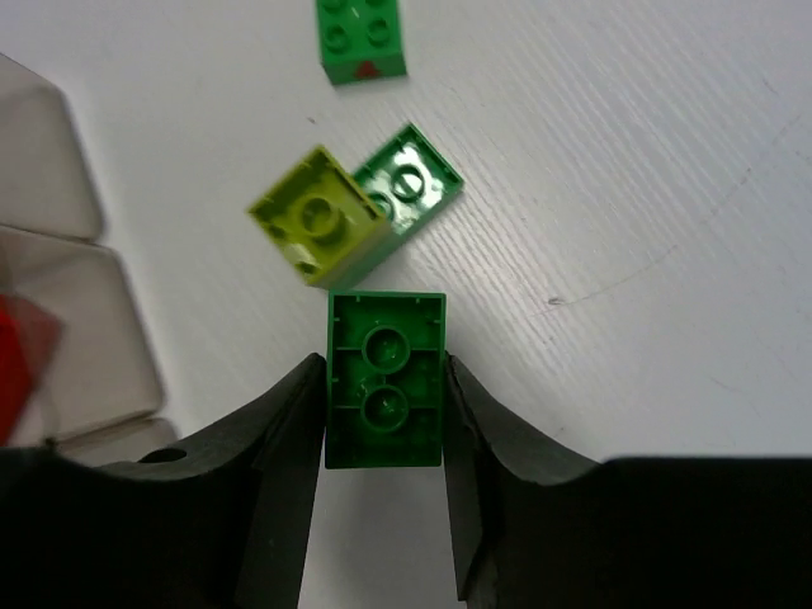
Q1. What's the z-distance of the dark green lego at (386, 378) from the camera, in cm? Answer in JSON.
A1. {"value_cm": 12.7}

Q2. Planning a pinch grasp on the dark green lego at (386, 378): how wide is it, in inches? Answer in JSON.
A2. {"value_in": 1.2}

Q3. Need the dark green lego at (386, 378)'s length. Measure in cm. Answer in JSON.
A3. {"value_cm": 4.5}

